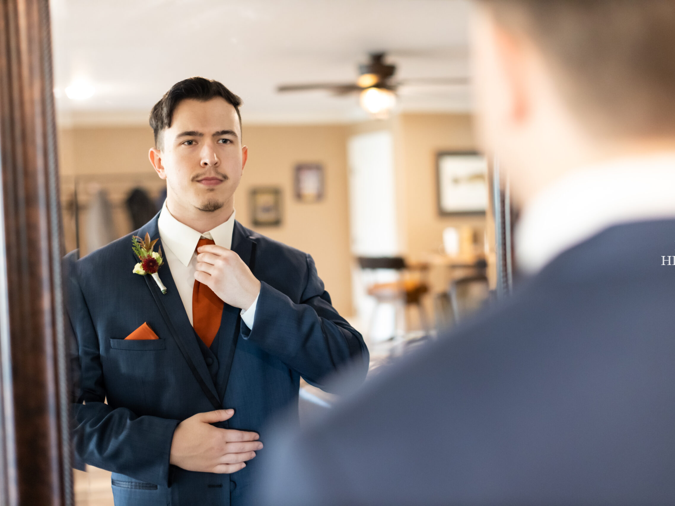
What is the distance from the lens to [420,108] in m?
0.87

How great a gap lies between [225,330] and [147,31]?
17.9 inches

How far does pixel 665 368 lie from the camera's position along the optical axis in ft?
1.48

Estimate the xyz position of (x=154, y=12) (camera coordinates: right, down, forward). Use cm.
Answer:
(-27, -35, 83)

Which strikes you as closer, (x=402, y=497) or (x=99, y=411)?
(x=402, y=497)

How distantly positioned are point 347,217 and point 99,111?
1.31ft

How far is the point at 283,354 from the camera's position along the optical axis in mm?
843

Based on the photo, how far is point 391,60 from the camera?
2.87 ft

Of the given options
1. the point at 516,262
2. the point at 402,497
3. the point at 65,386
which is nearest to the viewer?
the point at 402,497

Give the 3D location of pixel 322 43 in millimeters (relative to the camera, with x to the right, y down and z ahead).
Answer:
(-23, -329, 876)

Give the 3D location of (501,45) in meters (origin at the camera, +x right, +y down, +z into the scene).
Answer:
(0.14, -0.17, 0.47)

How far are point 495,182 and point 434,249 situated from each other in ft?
0.51

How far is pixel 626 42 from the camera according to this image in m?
0.51

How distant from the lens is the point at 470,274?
3.01ft

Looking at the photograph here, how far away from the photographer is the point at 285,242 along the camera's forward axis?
0.87 metres

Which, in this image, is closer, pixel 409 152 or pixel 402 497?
pixel 402 497

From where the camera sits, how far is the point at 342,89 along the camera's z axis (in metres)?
0.88

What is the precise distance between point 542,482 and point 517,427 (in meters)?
0.05

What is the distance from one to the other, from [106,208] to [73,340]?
7.6 inches

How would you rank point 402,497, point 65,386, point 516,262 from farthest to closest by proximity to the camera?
point 516,262 → point 65,386 → point 402,497

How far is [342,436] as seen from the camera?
16.5 inches

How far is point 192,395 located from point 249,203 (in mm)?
301

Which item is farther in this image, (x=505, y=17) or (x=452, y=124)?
(x=452, y=124)
